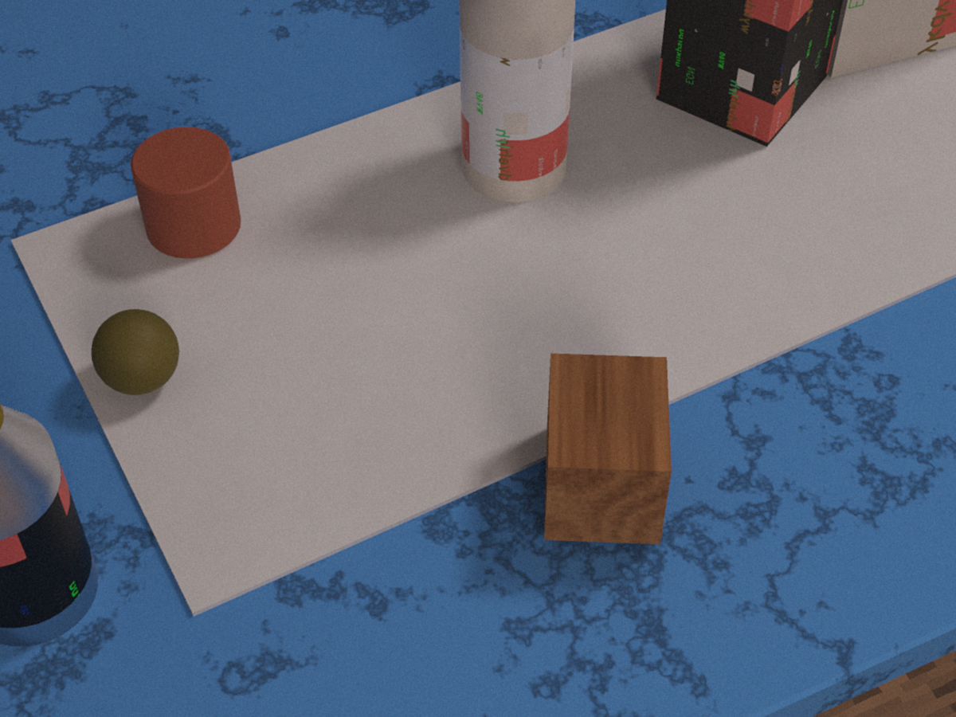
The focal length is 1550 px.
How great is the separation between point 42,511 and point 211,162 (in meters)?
0.231

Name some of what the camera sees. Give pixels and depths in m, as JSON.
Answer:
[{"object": "block", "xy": [607, 448], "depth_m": 0.639}, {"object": "ball", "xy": [135, 351], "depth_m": 0.698}]

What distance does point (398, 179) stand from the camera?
820 mm

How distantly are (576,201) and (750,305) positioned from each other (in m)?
0.110

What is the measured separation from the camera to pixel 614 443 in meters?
0.640

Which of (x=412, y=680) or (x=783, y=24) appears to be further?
(x=783, y=24)

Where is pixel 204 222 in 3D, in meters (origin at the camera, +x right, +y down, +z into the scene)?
(-0.135, -0.067, 0.766)

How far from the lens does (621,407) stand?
653 mm

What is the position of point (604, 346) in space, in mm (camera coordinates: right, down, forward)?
(61, -6, 745)

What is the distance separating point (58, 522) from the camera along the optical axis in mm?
607

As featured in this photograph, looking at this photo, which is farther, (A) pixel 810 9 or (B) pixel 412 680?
(A) pixel 810 9

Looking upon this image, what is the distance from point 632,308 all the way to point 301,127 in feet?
0.721

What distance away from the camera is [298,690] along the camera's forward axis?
2.068ft

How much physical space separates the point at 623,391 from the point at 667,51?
0.253m

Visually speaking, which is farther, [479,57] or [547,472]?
[479,57]

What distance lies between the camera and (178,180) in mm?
753

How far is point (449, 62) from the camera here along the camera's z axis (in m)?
0.887

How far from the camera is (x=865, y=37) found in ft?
2.813
